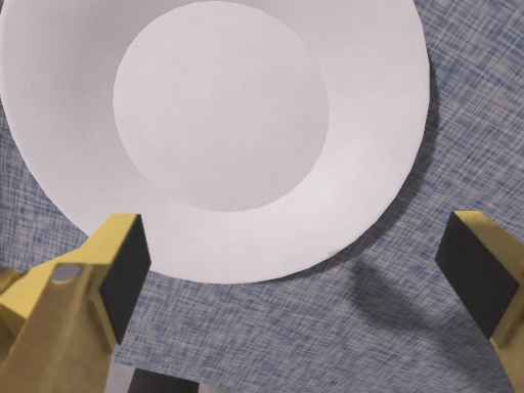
To land the fingertips on the point at x=224, y=343, translate the gripper 38 millimeters left, 202 millimeters down and 113 millimeters forward.
Ignoring sideways offset, the plate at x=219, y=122 is ahead of the fingertips along the tool axis by 109 millimeters.
From the viewpoint of this photo, the point at x=140, y=175 is 197 millimeters away.
From the lens, the point at x=40, y=210 is about 214 millimeters away.
The sideways correction needed to align the end effector with the plate is 29 millimeters left.
